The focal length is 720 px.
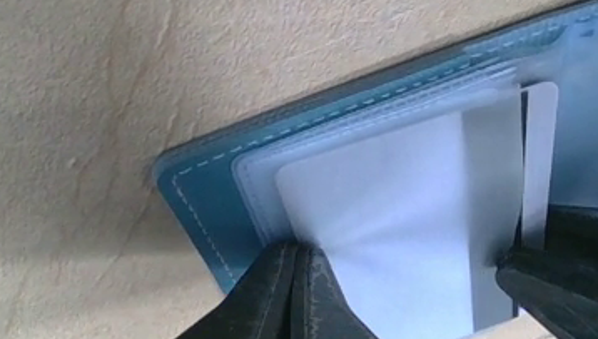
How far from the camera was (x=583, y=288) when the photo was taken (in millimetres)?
147

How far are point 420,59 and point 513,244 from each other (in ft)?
0.195

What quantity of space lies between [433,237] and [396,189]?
19 mm

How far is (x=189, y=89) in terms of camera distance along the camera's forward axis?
4.45 inches

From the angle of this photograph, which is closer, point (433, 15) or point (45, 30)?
point (45, 30)

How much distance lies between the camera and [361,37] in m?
0.116

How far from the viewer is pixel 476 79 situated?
126 mm

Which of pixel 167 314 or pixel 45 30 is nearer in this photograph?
pixel 45 30

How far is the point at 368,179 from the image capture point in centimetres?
13.6

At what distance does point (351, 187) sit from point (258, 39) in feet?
0.129

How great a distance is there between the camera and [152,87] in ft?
0.362

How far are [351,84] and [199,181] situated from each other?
0.031 metres

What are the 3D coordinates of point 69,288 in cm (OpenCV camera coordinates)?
(-4.5, 2.3, 14.3)

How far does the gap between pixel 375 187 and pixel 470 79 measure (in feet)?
0.092

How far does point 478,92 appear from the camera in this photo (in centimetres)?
12.8

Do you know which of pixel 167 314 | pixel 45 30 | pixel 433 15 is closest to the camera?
pixel 45 30

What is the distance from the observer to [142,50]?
0.343ft

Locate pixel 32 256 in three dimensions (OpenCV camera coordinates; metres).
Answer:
(-0.048, 0.015, 0.132)

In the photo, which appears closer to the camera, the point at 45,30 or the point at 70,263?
the point at 45,30

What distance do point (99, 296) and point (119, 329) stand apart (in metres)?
0.016

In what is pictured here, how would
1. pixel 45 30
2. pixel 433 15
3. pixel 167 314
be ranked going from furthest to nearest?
pixel 167 314 > pixel 433 15 > pixel 45 30

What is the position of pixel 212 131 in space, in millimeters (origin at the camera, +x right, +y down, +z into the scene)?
(-14, -7, 122)

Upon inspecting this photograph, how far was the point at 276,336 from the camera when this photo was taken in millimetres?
96
